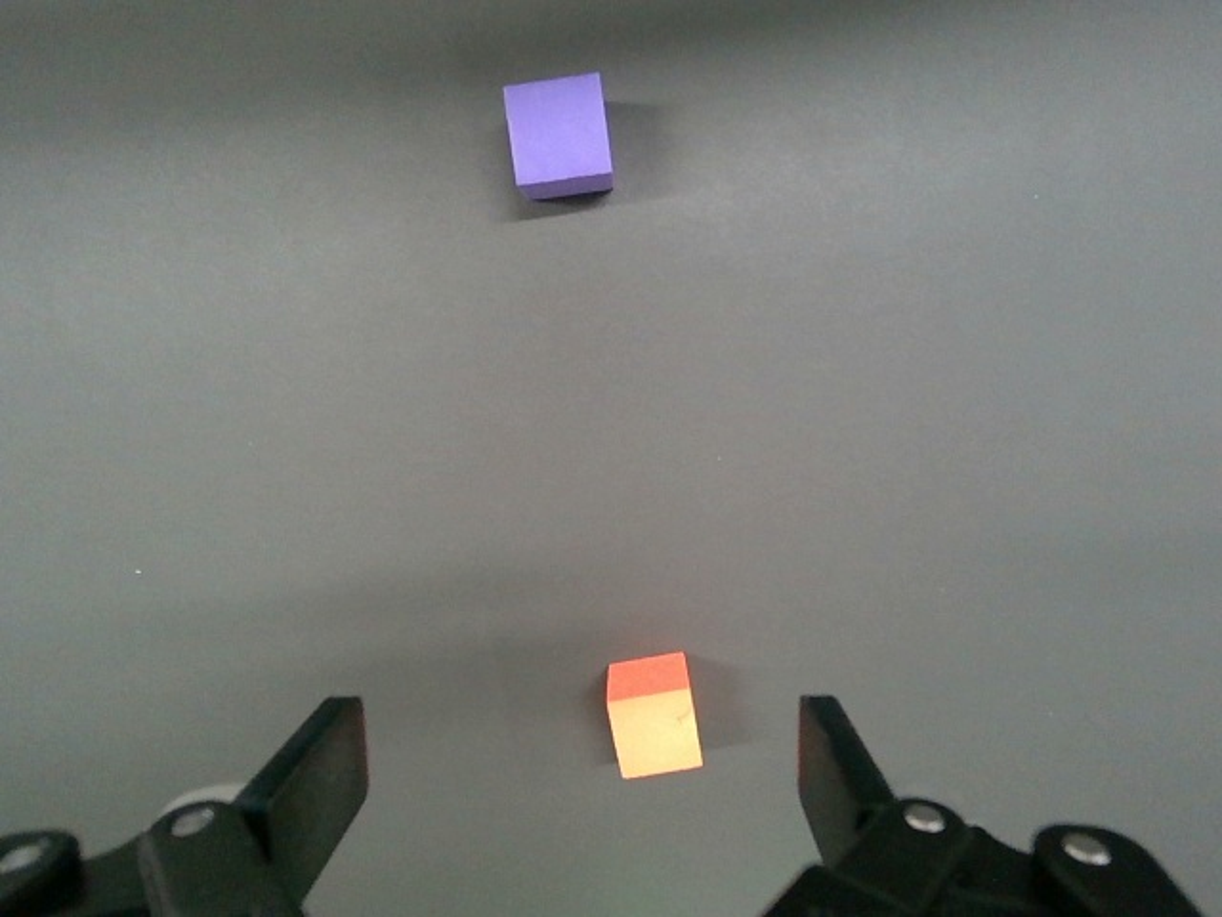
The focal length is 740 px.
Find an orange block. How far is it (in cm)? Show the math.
Location: (653, 717)
Endpoints: (641, 657), (662, 774)
Size in the image = √((662 - 641)² + (774 - 657)²) = 119 px
Real size ≈ 8.6 cm
Distance from the camera = focal length · real size / size in the image = 740 · 8.6 / 119 = 53.5 cm
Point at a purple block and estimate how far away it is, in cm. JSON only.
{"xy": [562, 134], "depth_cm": 46.2}
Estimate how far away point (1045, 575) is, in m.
0.57
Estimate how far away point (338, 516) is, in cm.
57.1
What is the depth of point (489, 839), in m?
0.62
